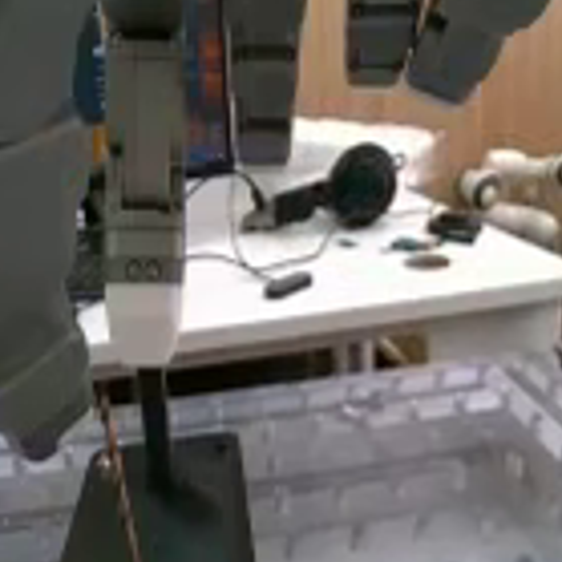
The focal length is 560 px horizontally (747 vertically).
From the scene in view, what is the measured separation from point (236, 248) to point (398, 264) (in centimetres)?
24.8

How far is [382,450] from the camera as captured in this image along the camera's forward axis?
0.255 meters

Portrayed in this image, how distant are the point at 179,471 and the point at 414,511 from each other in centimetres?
9.5

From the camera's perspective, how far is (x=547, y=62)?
2597 millimetres

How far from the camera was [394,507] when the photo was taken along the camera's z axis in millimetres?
222

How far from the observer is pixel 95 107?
87.7cm

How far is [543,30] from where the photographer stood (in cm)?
256.3

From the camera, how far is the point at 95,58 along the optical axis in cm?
87.1

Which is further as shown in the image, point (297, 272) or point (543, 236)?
point (543, 236)

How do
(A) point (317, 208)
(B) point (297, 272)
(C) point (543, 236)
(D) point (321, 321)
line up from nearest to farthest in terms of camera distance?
(D) point (321, 321), (B) point (297, 272), (A) point (317, 208), (C) point (543, 236)

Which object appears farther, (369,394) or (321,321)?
(321,321)

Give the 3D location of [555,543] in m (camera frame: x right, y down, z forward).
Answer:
(0.095, 0.069, 0.201)

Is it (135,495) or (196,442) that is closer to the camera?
(135,495)

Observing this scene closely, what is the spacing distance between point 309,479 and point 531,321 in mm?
491

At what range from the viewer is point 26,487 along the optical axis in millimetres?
242

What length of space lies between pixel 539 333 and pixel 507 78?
2.152 m

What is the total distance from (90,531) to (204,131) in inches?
28.66

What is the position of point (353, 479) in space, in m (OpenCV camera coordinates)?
(0.030, 0.063, 0.238)

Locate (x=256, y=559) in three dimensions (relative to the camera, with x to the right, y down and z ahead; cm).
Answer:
(-0.9, 7.6, 20.0)

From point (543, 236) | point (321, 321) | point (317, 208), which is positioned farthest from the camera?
point (543, 236)

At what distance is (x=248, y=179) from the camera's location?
1.006 m

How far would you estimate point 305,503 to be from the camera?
0.226 metres

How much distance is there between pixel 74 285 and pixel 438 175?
210.5 centimetres
